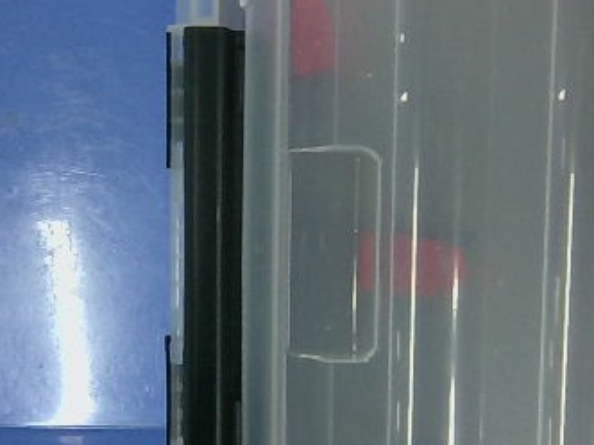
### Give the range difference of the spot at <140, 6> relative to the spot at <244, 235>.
15.1cm

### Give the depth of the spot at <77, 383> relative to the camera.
49.3cm

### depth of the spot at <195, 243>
31.8cm

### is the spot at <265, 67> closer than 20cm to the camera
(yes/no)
no

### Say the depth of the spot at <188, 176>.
31.7cm

